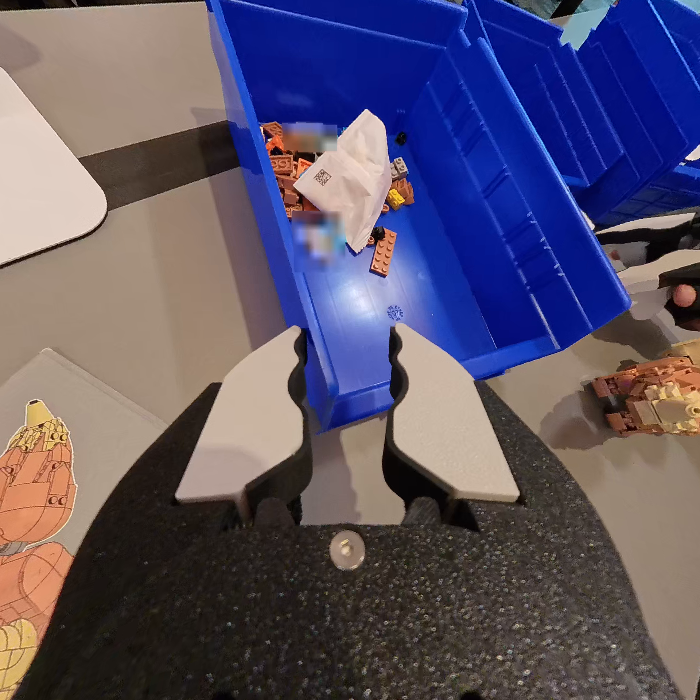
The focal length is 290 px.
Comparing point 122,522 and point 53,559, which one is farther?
point 53,559

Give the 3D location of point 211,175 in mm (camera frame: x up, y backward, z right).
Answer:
(144, -242, -114)

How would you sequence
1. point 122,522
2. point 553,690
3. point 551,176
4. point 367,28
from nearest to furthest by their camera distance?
point 553,690 < point 122,522 < point 551,176 < point 367,28

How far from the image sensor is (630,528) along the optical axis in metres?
0.263

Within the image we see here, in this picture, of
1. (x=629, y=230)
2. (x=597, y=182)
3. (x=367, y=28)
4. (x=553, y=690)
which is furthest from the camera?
(x=597, y=182)

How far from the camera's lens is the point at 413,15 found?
228 mm

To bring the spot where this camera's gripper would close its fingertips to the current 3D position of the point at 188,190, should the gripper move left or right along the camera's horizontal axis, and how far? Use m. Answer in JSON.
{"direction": "left", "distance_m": 0.126}

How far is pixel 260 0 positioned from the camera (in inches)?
7.61

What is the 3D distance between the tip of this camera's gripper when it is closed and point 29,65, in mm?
325

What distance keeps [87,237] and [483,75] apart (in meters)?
0.318

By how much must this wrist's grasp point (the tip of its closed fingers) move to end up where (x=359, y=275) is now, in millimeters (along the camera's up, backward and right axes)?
(54, -104, 9)

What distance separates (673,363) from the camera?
9.85 inches

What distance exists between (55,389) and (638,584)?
454 mm

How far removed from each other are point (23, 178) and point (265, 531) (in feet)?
0.931

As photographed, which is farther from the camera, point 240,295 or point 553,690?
point 240,295

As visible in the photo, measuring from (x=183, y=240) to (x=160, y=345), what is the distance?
8.3cm

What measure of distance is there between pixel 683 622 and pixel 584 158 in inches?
23.99

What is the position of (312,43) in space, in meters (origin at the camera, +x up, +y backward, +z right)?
(0.232, -0.223, -0.028)

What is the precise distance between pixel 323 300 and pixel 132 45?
0.285 meters

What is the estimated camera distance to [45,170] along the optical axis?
0.199m

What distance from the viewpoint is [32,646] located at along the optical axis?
0.410 ft

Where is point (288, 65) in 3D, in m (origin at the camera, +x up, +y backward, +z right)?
(0.222, -0.230, -0.048)

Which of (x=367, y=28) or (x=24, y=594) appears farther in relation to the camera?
(x=367, y=28)

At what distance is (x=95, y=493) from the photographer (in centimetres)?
15.6

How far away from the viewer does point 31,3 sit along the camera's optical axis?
1138 mm

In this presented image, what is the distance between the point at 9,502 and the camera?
14.2 centimetres

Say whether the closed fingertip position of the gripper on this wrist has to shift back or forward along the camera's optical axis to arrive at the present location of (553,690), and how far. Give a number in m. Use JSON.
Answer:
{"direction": "back", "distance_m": 0.108}
